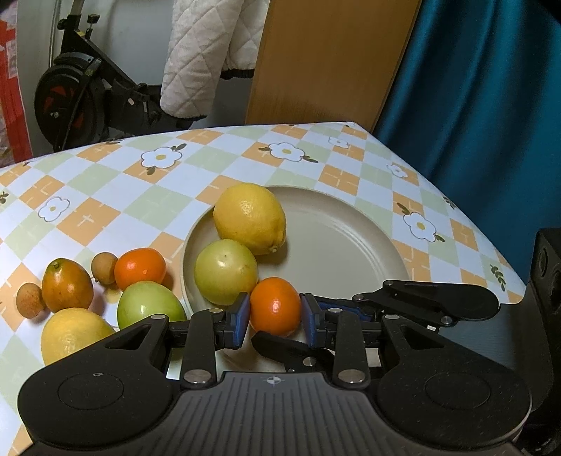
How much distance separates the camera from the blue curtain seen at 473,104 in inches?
14.8
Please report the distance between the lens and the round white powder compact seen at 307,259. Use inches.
not in the image
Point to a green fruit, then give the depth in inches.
150,305, 5.5 in
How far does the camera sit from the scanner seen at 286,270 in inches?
not found
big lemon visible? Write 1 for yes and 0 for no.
1
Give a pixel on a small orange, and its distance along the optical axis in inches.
275,303, 6.3 in
